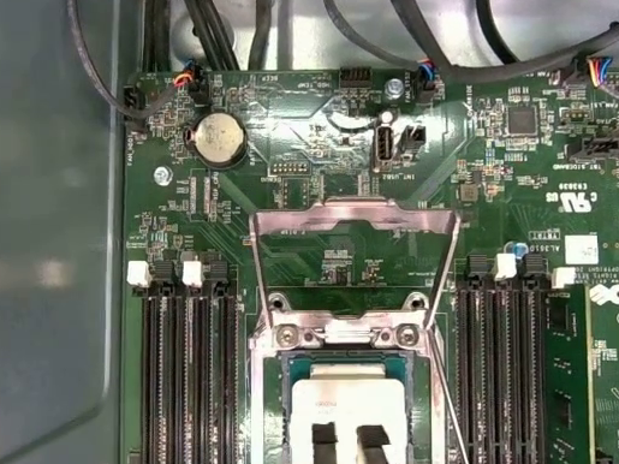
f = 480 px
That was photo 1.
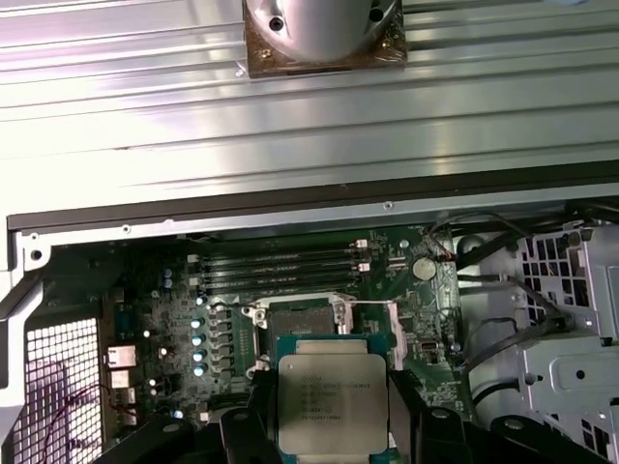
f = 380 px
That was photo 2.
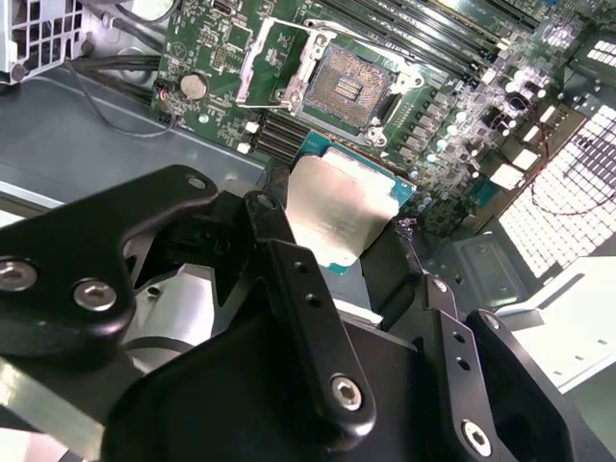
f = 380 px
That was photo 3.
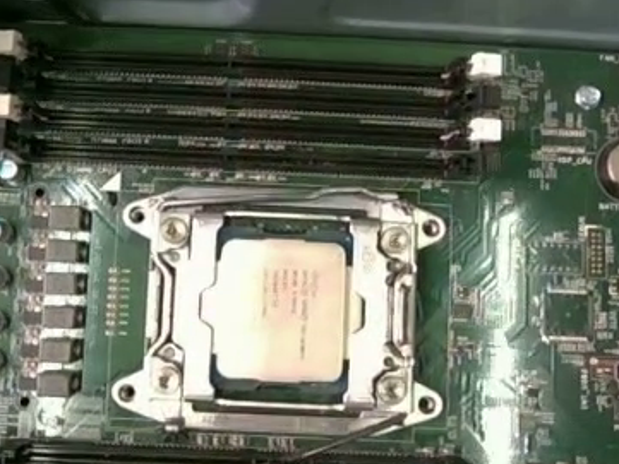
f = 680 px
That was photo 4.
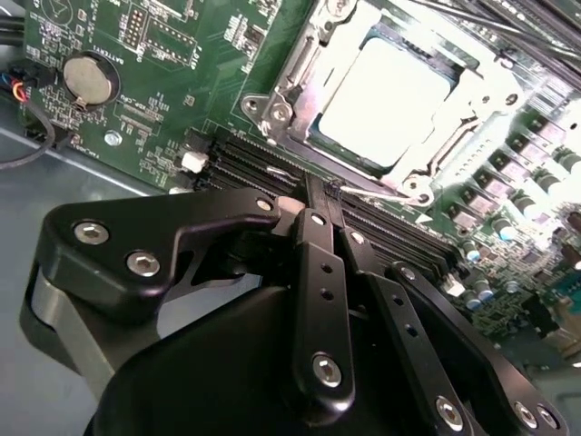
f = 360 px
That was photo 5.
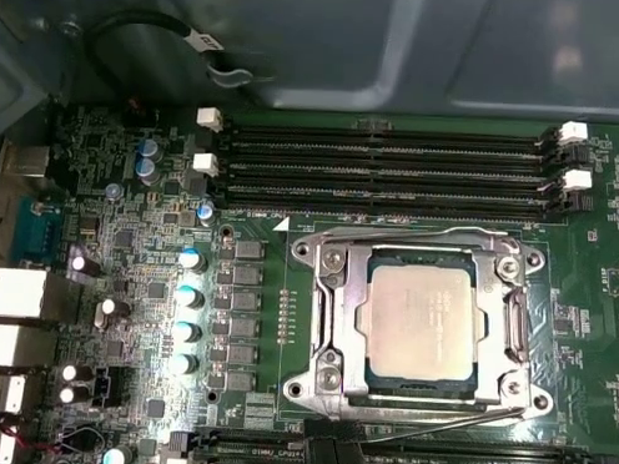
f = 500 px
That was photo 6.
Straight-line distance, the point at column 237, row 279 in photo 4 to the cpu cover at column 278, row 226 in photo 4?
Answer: 2.2 cm
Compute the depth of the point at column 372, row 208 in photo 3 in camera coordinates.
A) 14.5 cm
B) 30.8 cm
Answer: A)
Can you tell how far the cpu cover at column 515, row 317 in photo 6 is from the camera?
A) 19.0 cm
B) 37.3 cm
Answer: A)
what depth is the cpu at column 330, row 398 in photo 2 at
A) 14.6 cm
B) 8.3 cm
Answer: A)
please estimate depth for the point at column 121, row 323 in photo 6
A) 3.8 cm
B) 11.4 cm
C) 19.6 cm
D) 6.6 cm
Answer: C)
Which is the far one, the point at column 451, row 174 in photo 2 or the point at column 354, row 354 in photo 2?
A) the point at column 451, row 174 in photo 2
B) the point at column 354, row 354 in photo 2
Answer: A)
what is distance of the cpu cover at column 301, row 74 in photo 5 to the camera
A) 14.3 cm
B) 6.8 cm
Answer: A)
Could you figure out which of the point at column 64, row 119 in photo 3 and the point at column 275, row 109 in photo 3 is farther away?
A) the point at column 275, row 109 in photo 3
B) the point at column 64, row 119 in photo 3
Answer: A)
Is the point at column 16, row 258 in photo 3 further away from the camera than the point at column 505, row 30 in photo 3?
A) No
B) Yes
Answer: A)
